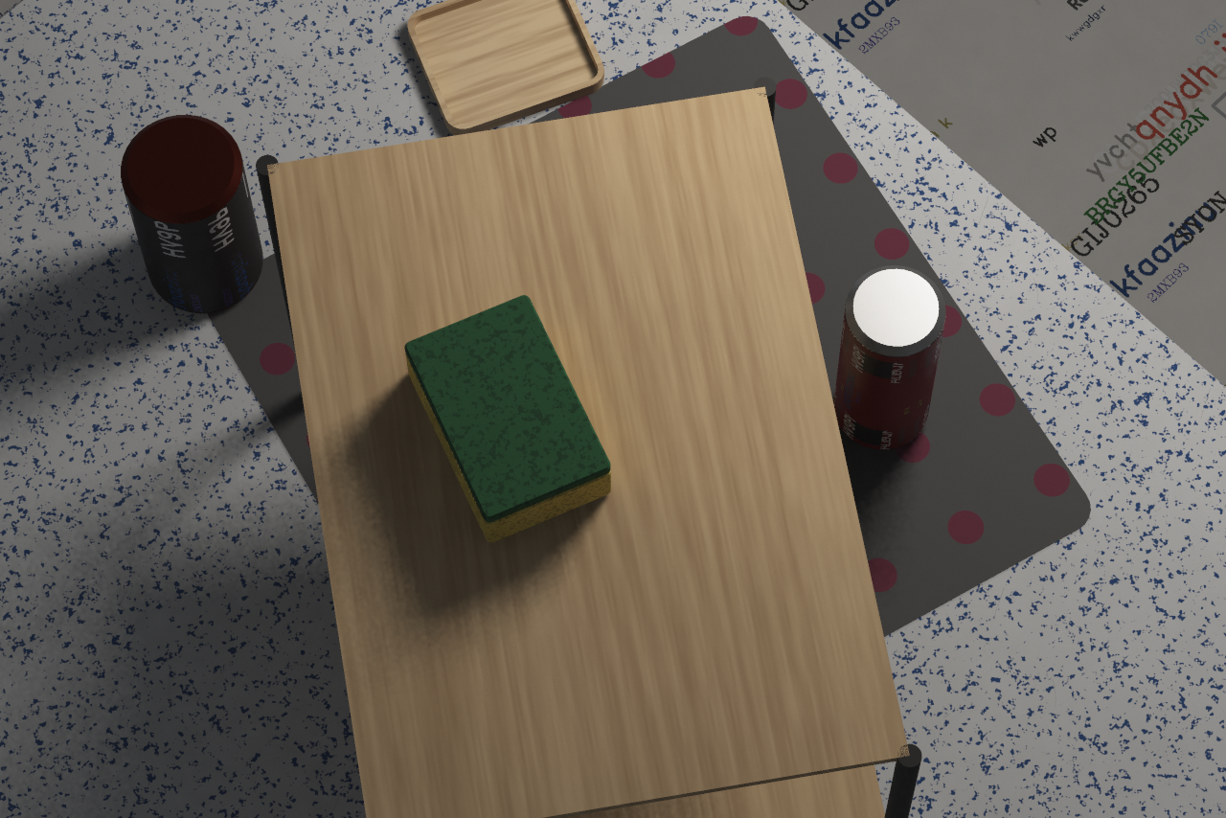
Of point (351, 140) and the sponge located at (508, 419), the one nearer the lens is the sponge located at (508, 419).
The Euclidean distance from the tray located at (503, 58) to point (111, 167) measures 24 centimeters.
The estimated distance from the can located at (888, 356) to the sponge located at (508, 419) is 29 centimeters.
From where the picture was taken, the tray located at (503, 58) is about 210 centimeters away.
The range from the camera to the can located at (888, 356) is 188 centimeters.
